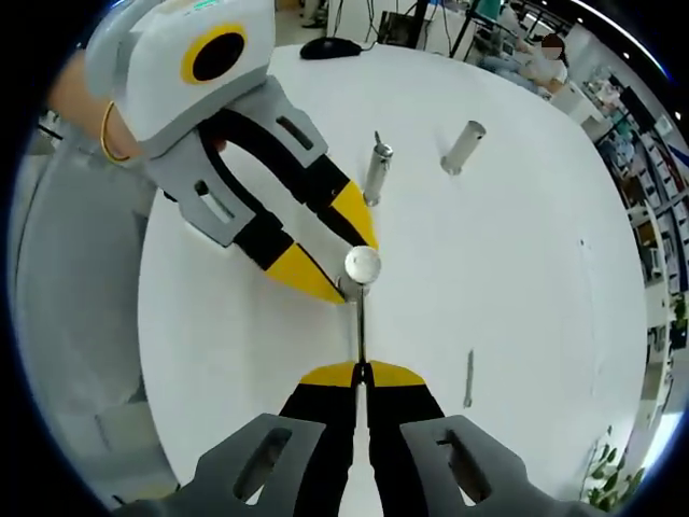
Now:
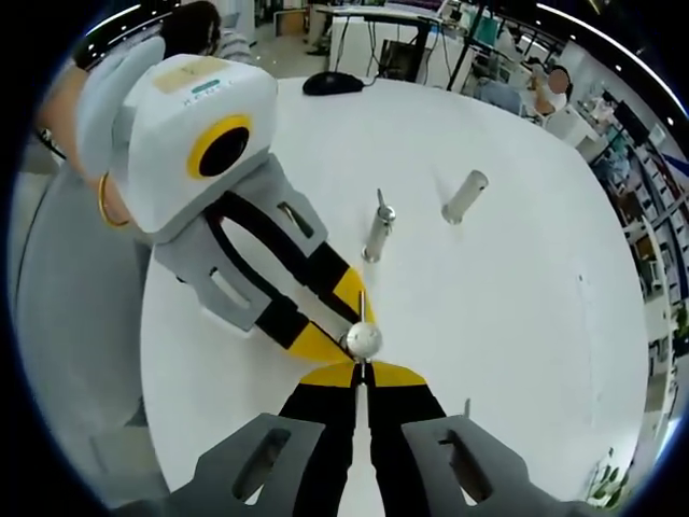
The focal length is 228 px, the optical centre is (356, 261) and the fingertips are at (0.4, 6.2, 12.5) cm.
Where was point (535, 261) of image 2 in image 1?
[536, 216]
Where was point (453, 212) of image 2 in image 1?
[452, 162]
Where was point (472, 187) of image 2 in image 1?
[470, 137]
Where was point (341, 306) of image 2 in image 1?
[340, 222]
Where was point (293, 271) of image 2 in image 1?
[291, 187]
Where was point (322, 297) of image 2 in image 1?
[320, 214]
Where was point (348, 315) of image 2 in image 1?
[347, 234]
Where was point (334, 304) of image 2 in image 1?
[332, 220]
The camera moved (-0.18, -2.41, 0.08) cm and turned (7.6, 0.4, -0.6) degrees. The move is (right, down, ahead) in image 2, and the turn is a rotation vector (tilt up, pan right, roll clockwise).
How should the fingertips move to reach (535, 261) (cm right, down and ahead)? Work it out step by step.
Match in image 1: (536, 216)
Lens distortion: too large to triangulate
Estimated depth ≈ 22.8 cm
Right of the camera ≈ 23.2 cm
Down from the camera ≈ -0.1 cm
Offset = (right, down, depth) − fingertips = (23.2, -0.1, 22.8) − (0.4, 6.2, 12.5) = (22.8, -6.3, 10.3) cm
Would closing now pinch that exact spot? no
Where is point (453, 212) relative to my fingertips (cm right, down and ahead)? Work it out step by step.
Match in image 1: (452, 162)
Lens distortion: too large to triangulate
Estimated depth ≈ 22.2 cm
Right of the camera ≈ 10.3 cm
Down from the camera ≈ -5.2 cm
Offset = (right, down, depth) − fingertips = (10.3, -5.2, 22.2) − (0.4, 6.2, 12.5) = (9.9, -11.4, 9.7) cm
Would closing now pinch that exact spot? no
